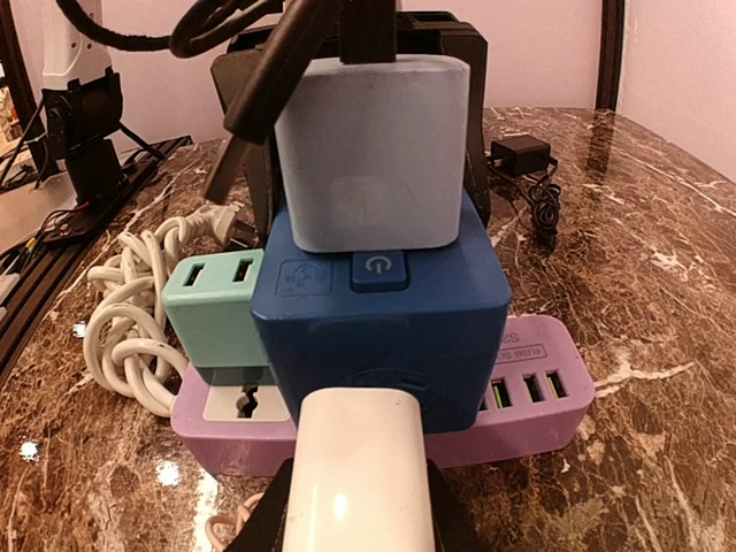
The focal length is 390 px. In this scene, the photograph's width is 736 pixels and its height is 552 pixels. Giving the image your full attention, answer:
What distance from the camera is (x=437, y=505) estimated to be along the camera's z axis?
78mm

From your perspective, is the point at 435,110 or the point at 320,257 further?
the point at 320,257

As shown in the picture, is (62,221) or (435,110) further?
(62,221)

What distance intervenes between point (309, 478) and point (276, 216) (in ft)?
0.234

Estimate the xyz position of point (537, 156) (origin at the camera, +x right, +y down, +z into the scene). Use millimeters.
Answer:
(167, -111, 327)

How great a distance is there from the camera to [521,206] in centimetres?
28.8

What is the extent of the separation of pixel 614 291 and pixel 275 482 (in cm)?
21.4

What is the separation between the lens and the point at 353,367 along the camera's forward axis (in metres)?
0.092

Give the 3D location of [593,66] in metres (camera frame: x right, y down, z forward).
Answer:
(0.416, -0.370, 0.537)

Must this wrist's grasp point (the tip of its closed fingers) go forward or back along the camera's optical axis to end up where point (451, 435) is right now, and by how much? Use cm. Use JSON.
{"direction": "forward", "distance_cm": 2.8}

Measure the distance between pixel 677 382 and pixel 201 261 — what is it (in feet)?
0.722

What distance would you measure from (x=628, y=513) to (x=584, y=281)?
5.58 inches

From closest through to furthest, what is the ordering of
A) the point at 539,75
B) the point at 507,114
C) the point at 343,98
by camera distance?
the point at 343,98
the point at 507,114
the point at 539,75

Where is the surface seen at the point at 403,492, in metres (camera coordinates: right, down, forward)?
(0.008, 0.038, 0.061)

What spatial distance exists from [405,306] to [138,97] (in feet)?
2.143

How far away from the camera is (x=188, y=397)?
0.455 ft

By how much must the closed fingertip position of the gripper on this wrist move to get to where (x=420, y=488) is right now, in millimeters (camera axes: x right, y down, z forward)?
(11, -14, -30)

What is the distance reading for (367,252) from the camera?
3.68 inches

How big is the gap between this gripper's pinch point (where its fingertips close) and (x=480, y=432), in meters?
0.050

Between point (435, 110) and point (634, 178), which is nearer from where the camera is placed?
point (435, 110)

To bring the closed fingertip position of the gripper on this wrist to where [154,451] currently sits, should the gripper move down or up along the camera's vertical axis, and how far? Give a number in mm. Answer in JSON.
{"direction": "down", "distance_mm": 27}

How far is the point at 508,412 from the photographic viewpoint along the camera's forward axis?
0.121m

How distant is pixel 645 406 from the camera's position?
140 millimetres

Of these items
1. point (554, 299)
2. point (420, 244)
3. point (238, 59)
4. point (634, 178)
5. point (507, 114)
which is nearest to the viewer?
point (420, 244)

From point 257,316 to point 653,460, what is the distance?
0.164 metres

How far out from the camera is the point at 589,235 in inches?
9.81

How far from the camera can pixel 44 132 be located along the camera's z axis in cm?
51.6
